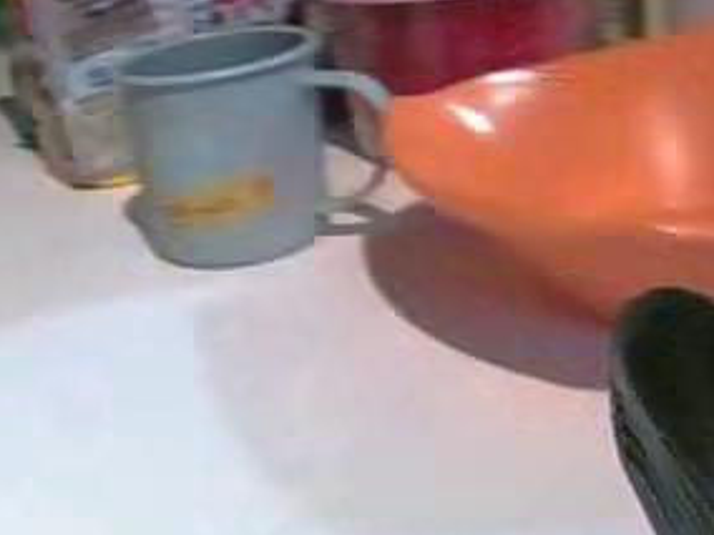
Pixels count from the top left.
The camera depth at the surface at (x=642, y=327) is 102 millimetres.
Measured from the camera, the bowl at (x=700, y=162) is 380 millimetres away.
Along the camera's viewing axis, the surface at (x=536, y=362) is 308 millimetres out.
